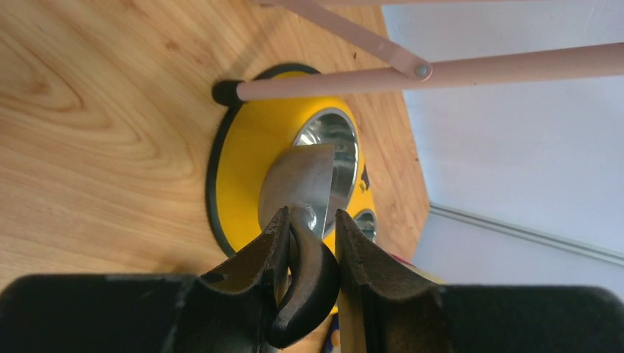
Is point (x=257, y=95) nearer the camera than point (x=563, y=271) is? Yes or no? Yes.
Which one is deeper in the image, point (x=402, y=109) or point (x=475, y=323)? Of point (x=475, y=323) and point (x=402, y=109), the camera is farther from point (x=402, y=109).
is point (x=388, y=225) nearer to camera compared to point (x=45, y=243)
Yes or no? No.
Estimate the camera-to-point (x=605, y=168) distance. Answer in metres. From the lens, point (x=605, y=168) is about 0.576 m away.
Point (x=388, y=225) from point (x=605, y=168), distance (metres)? The distance of point (x=388, y=225) from point (x=605, y=168) is about 0.410 m.
